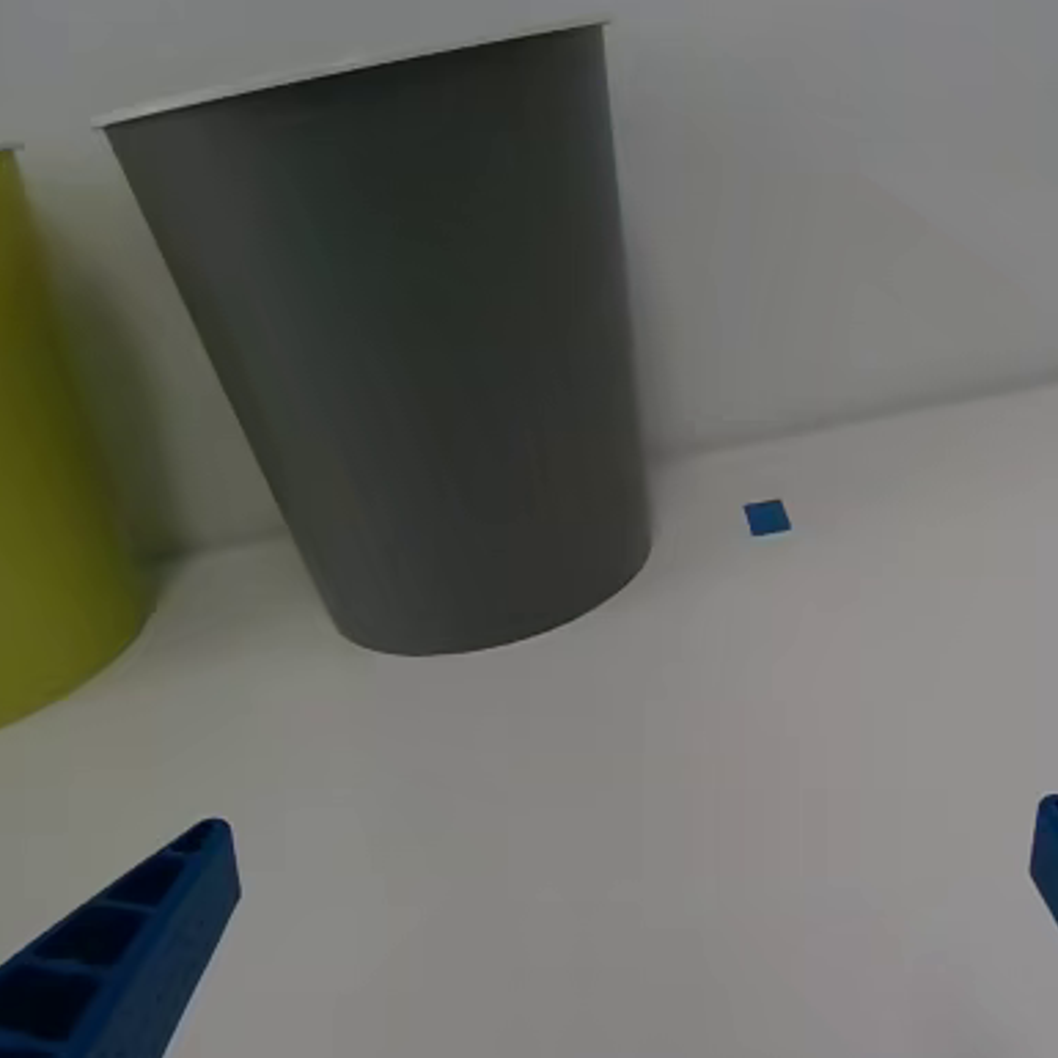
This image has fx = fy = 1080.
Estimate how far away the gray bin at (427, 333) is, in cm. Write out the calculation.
Real size ≈ 22.6 cm
Edge pixels: (351, 72), (462, 650)
Size in pixels = √((462 - 351)² + (650 - 72)²) = 589 px
Distance = focal length × real size / size in pixels = 1080 × 22.6 / 589 = 41.4 cm
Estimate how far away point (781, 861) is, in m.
0.307
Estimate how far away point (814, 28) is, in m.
0.530
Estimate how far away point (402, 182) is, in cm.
36.1
